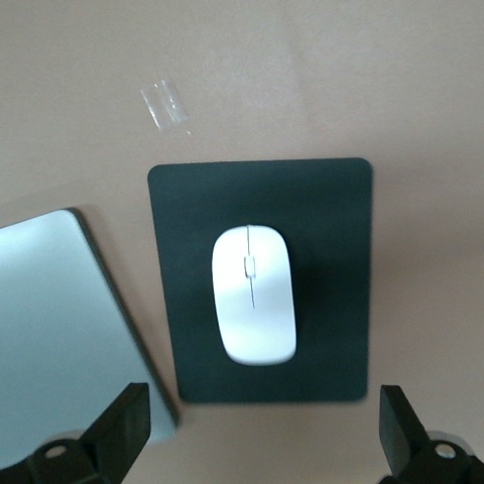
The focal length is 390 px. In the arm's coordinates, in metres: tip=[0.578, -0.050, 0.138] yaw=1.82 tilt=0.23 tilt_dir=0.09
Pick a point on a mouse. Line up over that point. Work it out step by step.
Mouse: at (254, 294)
Where the gripper would land: (282, 276)
Error right in the picture ~ -0.021 m
Error up in the picture ~ -0.013 m
Picture right, in the arm's axes = (cos(yaw), sin(yaw)) = (cos(1.82), sin(1.82)) = (-0.247, 0.969)
Picture up, in the arm's axes = (-sin(yaw), cos(yaw)) = (-0.969, -0.247)
Move = error right * picture right + error up * picture up = -0.021 * (-0.247, 0.969) + (-0.013) * (-0.969, -0.247) = (0.018, -0.017) m
Target = tip + move = (0.578, -0.050) + (0.018, -0.017) = (0.596, -0.067) m
Distance to move = sqrt(0.018**2 + (-0.017)**2) = 0.025 m
Lined up before moving (within 0.02 m)? 0.025 >= 0.02, so no
